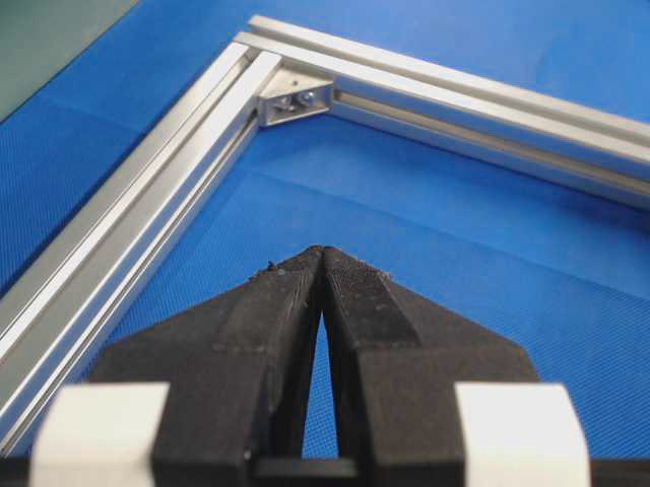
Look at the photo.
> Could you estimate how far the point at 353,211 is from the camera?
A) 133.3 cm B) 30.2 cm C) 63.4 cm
B)
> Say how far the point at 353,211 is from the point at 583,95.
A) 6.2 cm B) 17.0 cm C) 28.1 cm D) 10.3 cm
B)
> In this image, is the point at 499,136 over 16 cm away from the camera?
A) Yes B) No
A)
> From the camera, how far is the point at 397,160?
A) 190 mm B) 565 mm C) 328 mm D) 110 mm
C)
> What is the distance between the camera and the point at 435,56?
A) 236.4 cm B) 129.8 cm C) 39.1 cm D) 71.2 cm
C)
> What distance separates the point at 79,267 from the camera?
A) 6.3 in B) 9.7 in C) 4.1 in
B)
